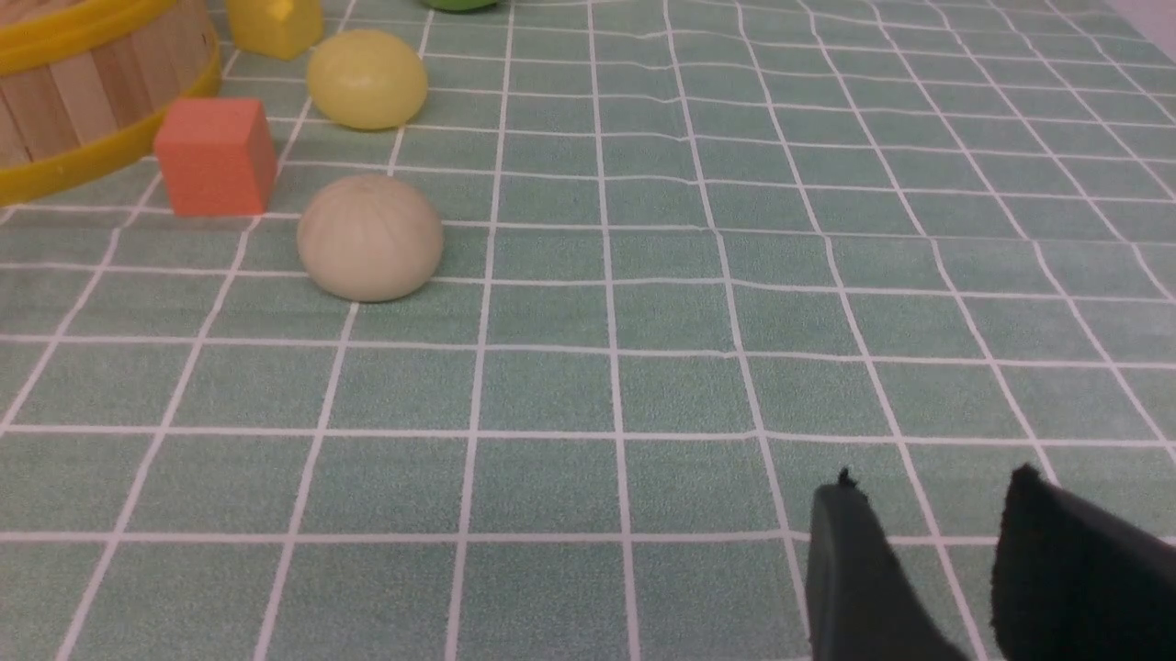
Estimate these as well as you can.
> Which sits closer to the camera, the orange cube @ (214, 143) or the yellow bun @ (365, 70), in this frame?
The orange cube
> What is the distance between the basket @ (104, 58) and the orange cube @ (214, 143), measured point to point (centimetres)?
6.8cm
> Before I do anything, I need to know how wide the orange cube @ (214, 143) is. Report lengths in centimetres.
4.7cm
> Quick one: depth of the basket @ (104, 58) (centimetres)?
34.4cm
